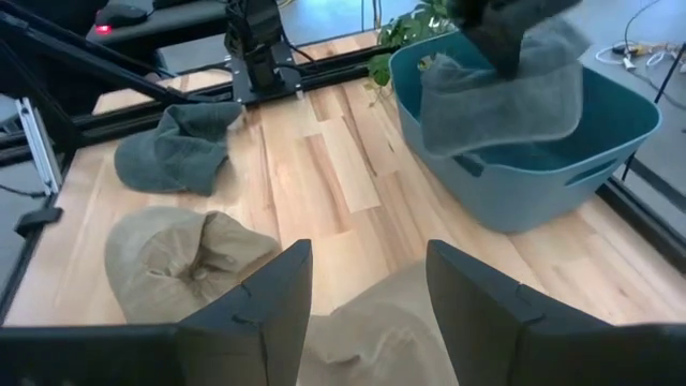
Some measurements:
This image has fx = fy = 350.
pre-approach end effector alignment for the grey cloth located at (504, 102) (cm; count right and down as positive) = (12.6, -2.7)
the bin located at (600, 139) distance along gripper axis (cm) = 29.7
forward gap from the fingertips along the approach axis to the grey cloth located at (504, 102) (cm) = 20.4
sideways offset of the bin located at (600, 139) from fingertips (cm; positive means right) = 28.7
